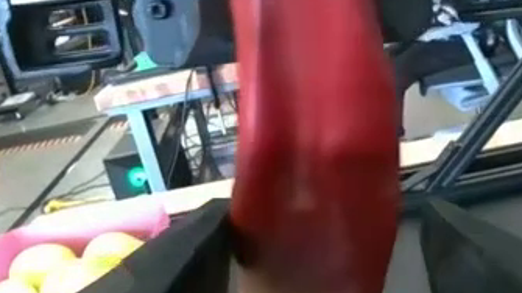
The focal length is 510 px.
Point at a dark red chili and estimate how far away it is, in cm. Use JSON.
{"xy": [307, 148], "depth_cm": 9.3}
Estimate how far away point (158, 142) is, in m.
1.739
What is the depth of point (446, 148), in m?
0.547
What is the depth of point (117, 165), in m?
2.087
